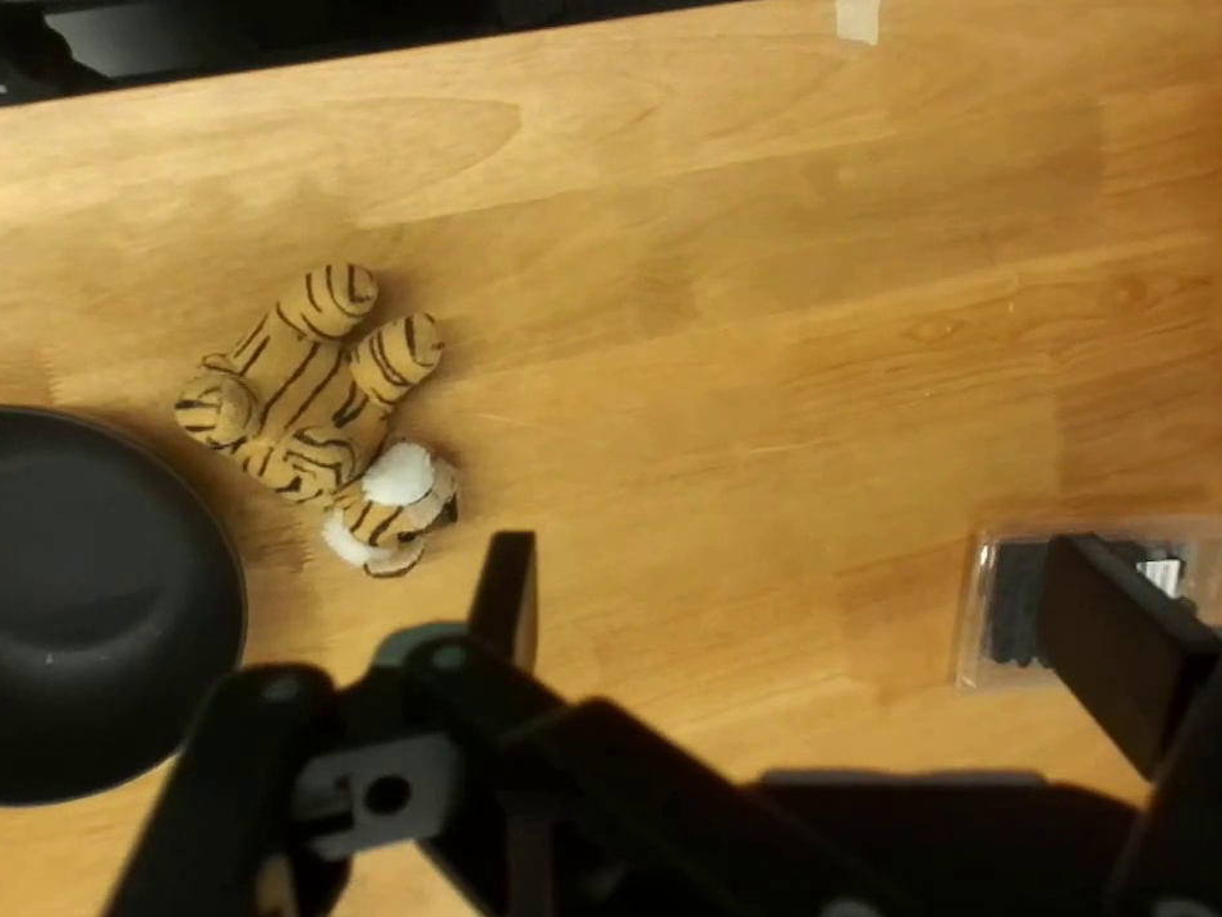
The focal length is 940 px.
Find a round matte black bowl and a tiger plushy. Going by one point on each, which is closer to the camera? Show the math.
Round matte black bowl: at (18, 618), depth ~ 42.8 cm
Tiger plushy: at (290, 398), depth ~ 37.5 cm
Depths: 37.5 < 42.8
Closer to the camera: tiger plushy
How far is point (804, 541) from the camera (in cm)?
51.7
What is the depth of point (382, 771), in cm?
11.2
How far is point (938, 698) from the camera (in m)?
0.57
